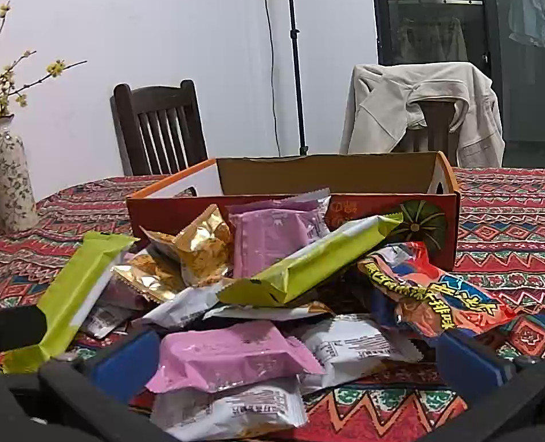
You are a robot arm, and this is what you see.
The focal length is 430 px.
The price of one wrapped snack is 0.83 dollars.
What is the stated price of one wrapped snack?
0.83 dollars.
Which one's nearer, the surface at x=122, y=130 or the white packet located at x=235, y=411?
The white packet located at x=235, y=411.
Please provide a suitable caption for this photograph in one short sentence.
Assorted wrapped snacks are piled in front of an open cardboard box on a patterned tablecloth.
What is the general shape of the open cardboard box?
Rectangular.
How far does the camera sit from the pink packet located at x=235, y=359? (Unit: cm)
Roughly 21.1 cm.
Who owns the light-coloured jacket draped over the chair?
The photograph cannot show its owner.
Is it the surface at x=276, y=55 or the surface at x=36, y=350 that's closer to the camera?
The surface at x=36, y=350.
